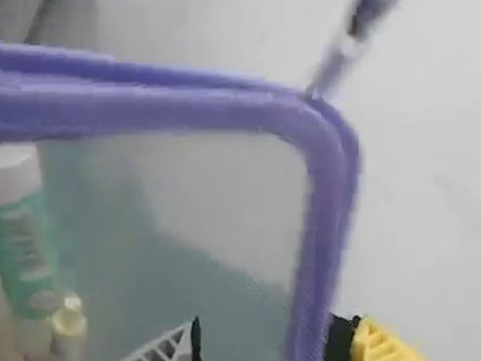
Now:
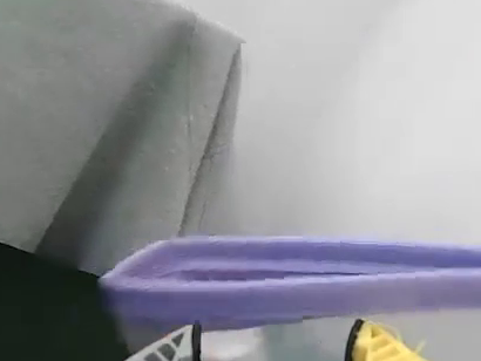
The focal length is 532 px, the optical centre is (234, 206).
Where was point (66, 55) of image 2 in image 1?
out of view
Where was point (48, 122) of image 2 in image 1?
out of view
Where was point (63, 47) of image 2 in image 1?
out of view
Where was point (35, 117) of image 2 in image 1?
out of view
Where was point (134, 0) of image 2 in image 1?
out of view
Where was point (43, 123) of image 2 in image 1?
out of view
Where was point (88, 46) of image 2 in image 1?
out of view
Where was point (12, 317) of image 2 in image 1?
out of view
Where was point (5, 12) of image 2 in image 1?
out of view
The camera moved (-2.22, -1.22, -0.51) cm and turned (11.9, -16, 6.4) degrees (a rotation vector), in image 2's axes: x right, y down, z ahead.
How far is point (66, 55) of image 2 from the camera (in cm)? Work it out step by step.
In image 1: out of view, so can't triangulate
Depth by eye ~ 44.1 cm
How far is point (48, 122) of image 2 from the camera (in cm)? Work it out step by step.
In image 1: out of view, so can't triangulate
Depth by eye ~ 45.8 cm
